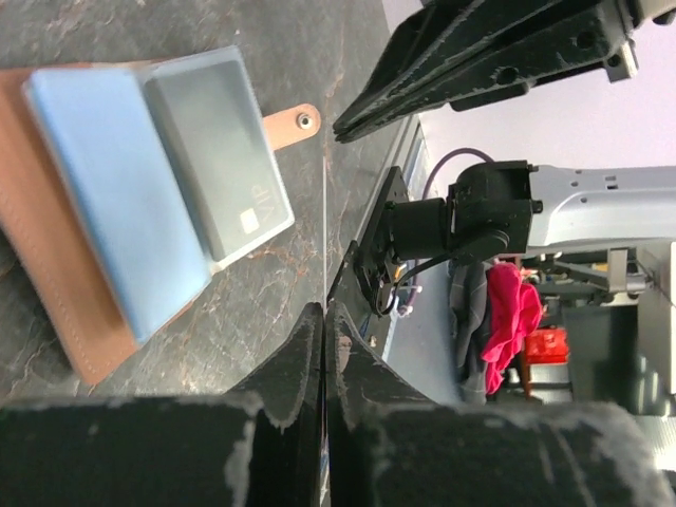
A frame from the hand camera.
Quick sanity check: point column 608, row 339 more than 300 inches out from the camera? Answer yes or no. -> No
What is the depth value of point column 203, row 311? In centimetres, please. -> Looks like 22.6 centimetres.
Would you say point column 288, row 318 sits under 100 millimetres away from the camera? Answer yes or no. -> No
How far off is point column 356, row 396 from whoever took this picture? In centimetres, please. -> About 7.5 centimetres.
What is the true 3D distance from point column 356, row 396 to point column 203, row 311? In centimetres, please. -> approx 16.6 centimetres
